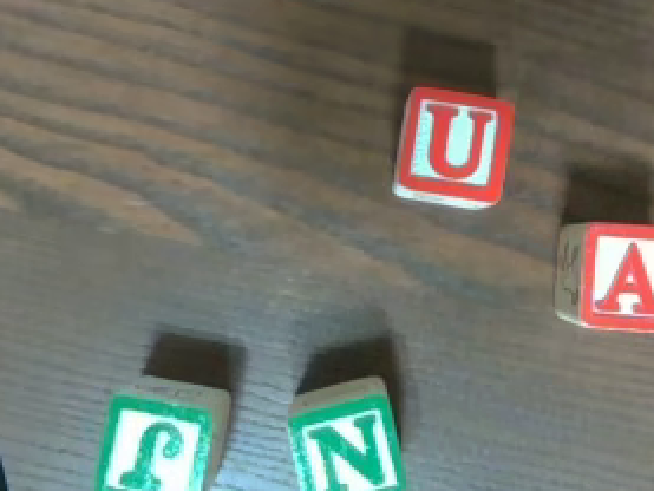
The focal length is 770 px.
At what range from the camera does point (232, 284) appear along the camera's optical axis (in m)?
0.25

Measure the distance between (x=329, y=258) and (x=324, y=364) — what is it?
3.4 cm

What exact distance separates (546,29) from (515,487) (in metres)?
0.15

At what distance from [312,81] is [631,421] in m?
0.15

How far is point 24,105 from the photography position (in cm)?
25.4

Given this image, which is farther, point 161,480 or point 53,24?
point 53,24

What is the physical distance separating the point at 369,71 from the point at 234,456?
0.432 feet

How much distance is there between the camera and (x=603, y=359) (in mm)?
246

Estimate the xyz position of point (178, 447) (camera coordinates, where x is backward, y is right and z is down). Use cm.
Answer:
(-22.0, -4.1, 5.6)

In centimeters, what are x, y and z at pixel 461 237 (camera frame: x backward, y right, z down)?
(-24.8, 4.4, -0.3)

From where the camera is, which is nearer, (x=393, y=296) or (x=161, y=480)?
(x=161, y=480)

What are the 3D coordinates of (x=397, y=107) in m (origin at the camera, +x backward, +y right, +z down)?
(-0.249, 0.023, -0.045)

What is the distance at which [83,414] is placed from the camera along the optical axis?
0.826 ft

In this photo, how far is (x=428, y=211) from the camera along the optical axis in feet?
0.81

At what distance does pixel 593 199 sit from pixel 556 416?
0.234ft

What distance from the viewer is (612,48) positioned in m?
0.25

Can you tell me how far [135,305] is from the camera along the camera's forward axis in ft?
0.82

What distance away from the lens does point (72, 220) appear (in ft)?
0.83

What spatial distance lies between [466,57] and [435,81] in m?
0.01

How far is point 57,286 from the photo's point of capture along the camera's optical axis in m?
0.25
